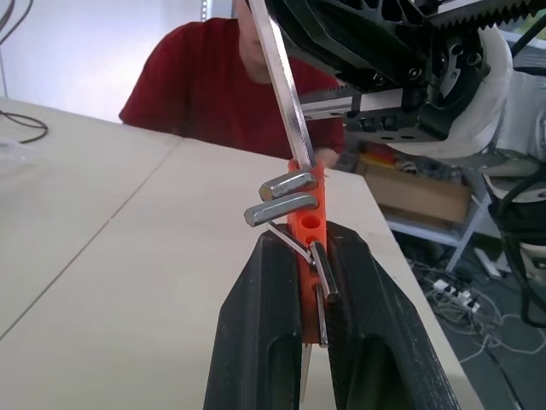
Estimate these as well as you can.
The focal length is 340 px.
Question: Judging from the image, how far is the hex key holder @ (x=307, y=225) from the loose hex key @ (x=280, y=86)?
A. 3.5 cm
B. 1.0 cm
C. 1.8 cm
D. 6.6 cm
Answer: A.

Question: Verify: pixel (x=330, y=162) has smaller depth from the camera than the hex key holder @ (x=307, y=225).
A. Yes
B. No
Answer: B.

Question: Hey, which is nearer the camera, the loose hex key @ (x=280, y=86) or pixel (x=508, y=210)?
A. pixel (x=508, y=210)
B. the loose hex key @ (x=280, y=86)
Answer: B.

Question: Pixel (x=409, y=108) — depth?
A. 47.4 cm
B. 6.4 cm
C. 24.3 cm
D. 12.4 cm
Answer: D.

Question: Work out how far pixel (x=465, y=149) is from the camera's viewpoint.
A. 4.0 cm
B. 8.2 cm
C. 16.8 cm
Answer: C.

Question: How far does the camera sit from pixel (x=302, y=307)?
A. 4.9 cm
B. 7.2 cm
Answer: B.

Question: Would pixel (x=298, y=243) be more than 10 cm from the camera in this shot?
A. No
B. Yes
Answer: A.

Question: I want to know how far pixel (x=398, y=131) is from the camera.
A. 6.4 cm
B. 27.1 cm
C. 13.2 cm
Answer: C.

